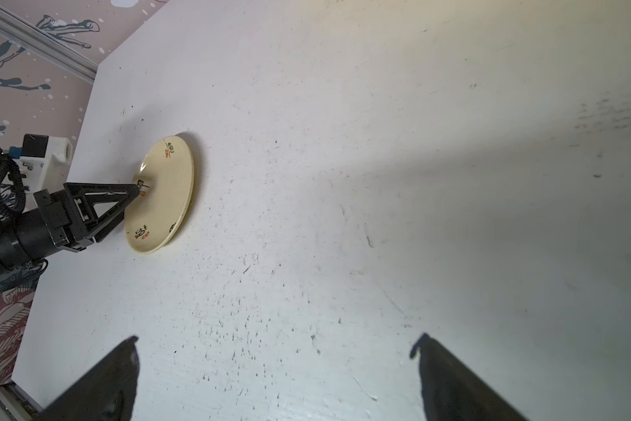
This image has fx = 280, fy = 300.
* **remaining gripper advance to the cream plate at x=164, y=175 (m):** 0.312
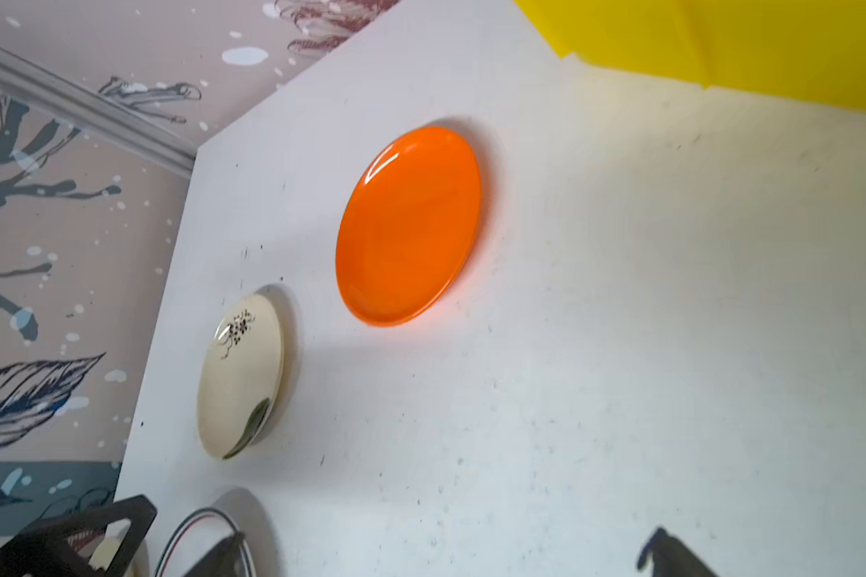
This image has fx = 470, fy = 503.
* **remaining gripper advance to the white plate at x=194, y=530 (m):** 0.231
